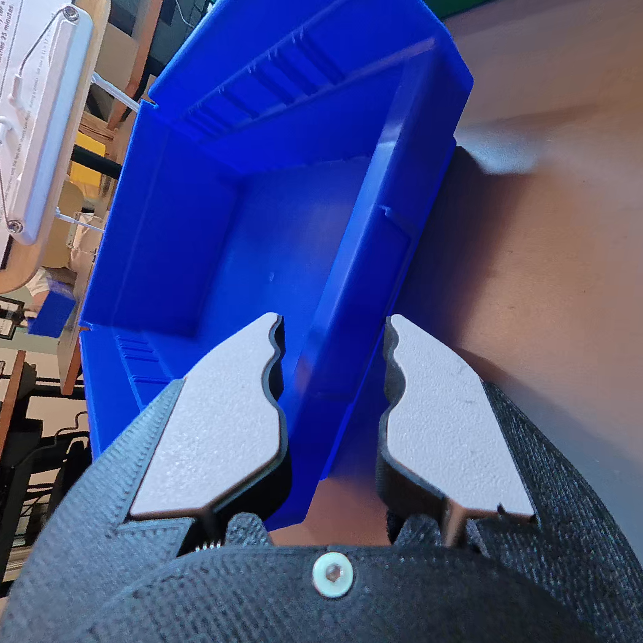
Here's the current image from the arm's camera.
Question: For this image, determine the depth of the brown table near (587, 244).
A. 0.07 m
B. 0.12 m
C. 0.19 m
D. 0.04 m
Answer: B

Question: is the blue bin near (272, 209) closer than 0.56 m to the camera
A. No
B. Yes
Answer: B

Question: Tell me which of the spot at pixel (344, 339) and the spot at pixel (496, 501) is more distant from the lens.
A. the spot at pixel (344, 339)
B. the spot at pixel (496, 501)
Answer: A

